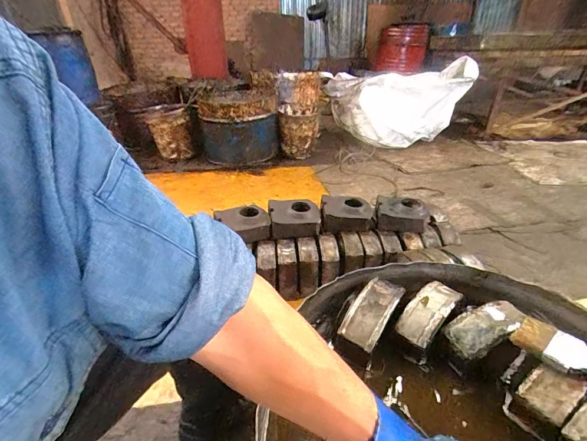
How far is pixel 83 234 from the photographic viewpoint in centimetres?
22.1

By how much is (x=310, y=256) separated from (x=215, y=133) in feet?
5.21

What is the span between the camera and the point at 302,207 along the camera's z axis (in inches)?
50.33

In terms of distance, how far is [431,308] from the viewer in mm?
577

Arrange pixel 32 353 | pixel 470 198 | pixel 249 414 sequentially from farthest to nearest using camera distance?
pixel 470 198, pixel 249 414, pixel 32 353

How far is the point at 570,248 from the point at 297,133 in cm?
175.1

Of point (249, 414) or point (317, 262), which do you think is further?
point (317, 262)

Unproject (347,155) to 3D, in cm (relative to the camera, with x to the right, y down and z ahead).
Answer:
(38.0, -45.8, 237.0)

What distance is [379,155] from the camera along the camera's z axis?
261.6cm

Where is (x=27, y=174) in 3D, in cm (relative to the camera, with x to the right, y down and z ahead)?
(-15.9, -2.8, 20.2)

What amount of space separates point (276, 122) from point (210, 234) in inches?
95.78

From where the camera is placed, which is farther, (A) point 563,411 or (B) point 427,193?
(B) point 427,193

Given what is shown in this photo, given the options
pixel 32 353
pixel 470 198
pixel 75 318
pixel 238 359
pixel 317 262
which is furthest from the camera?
pixel 470 198

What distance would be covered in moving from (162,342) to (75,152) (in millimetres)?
148

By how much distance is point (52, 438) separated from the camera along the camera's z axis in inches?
10.06

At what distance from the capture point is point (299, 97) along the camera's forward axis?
8.982 feet

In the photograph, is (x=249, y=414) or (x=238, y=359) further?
(x=249, y=414)

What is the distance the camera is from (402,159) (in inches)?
106.51

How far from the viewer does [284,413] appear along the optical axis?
31.0 centimetres

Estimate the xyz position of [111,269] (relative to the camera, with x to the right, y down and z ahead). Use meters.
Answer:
(-0.124, 0.033, 0.230)

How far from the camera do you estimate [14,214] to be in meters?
0.20

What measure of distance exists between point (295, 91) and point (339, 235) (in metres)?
1.86

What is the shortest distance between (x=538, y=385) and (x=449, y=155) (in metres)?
2.33
